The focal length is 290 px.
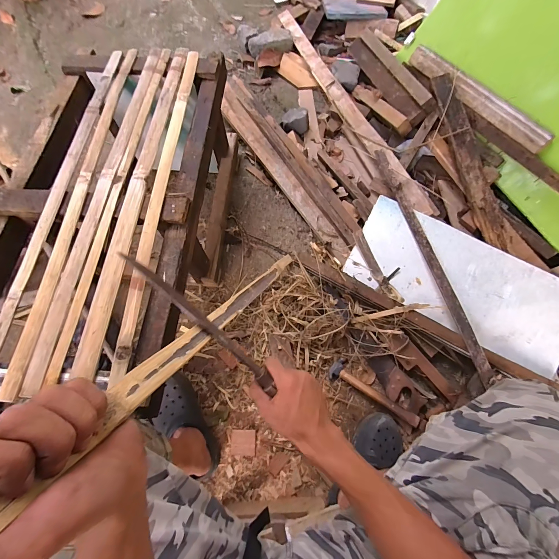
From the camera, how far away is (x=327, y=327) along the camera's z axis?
836mm

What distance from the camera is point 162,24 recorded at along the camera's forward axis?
1.388 meters

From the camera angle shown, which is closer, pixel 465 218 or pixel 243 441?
pixel 243 441

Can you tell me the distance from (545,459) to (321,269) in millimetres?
566

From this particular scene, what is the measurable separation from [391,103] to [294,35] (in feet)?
1.959

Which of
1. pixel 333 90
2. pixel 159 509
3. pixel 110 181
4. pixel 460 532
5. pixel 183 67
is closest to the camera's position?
pixel 460 532

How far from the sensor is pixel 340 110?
1.065m

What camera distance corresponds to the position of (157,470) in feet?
1.312

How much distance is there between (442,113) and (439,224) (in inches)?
14.57

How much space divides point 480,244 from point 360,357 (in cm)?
49.0

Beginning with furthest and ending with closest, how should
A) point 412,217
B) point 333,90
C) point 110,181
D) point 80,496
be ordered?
1. point 333,90
2. point 412,217
3. point 110,181
4. point 80,496

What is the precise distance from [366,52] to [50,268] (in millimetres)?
1312

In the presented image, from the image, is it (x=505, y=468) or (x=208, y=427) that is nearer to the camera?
(x=505, y=468)

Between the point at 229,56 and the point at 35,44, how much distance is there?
930 millimetres

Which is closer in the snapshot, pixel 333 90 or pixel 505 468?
pixel 505 468

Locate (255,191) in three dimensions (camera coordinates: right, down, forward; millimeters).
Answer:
(-87, -317, 1027)

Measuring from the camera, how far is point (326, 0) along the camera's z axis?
124.6cm

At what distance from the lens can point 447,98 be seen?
2.917 feet

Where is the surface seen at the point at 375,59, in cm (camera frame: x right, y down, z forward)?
(36.7, -84.4, 109.1)

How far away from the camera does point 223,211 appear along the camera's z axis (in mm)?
917

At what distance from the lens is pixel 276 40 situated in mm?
1224

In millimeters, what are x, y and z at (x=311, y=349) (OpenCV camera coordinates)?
(92, 199, 809)

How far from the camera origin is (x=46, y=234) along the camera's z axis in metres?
0.561
